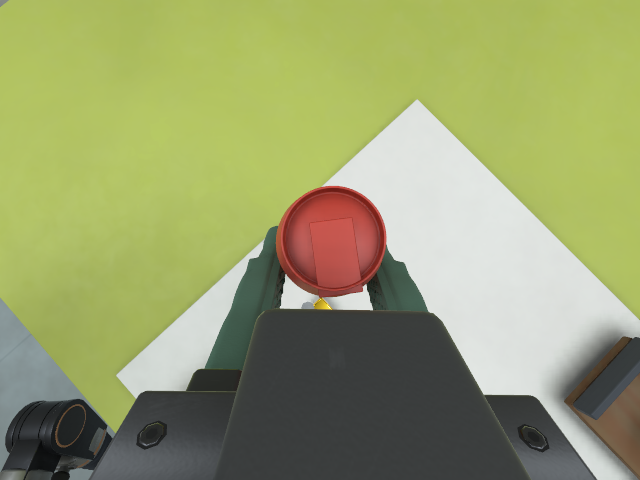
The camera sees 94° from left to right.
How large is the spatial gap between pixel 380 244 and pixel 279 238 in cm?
3.4

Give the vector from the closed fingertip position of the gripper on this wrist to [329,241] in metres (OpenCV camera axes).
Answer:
(0.001, 0.000, -0.074)

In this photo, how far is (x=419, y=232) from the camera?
41.3 cm

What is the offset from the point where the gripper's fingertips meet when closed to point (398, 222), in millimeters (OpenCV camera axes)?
(106, -25, 245)

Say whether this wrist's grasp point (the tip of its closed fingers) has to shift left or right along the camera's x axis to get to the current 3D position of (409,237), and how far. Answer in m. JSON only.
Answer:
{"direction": "right", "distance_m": 0.121}

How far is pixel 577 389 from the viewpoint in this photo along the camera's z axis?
38.2cm

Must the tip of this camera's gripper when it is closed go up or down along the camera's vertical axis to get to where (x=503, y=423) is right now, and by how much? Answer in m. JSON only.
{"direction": "down", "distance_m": 0.034}

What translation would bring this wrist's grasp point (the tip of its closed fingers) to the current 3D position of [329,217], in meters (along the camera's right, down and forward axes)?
(0.001, -0.008, -0.072)

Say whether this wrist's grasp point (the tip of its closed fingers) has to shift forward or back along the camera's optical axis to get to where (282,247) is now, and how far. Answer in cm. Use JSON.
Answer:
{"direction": "back", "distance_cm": 7.6}

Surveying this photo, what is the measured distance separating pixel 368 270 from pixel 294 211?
0.100 ft

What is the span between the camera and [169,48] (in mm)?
437

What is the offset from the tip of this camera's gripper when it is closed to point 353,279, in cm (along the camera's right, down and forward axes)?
(0.8, 1.2, -7.5)

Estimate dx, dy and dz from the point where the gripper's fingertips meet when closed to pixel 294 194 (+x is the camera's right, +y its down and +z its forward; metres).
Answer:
(-0.038, -0.064, 0.251)

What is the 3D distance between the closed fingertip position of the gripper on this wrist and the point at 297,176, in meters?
0.272

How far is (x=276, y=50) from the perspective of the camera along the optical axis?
44.0cm

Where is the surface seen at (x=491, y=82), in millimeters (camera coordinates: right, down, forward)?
(254, -233, 442)

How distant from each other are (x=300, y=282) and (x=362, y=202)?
0.034 meters

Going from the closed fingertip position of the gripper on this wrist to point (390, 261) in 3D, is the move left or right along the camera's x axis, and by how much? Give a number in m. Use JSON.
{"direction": "right", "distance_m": 0.028}

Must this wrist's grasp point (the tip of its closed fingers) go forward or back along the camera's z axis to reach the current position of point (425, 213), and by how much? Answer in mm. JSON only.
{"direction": "forward", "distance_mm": 247}

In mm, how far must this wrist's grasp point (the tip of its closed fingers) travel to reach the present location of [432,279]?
288
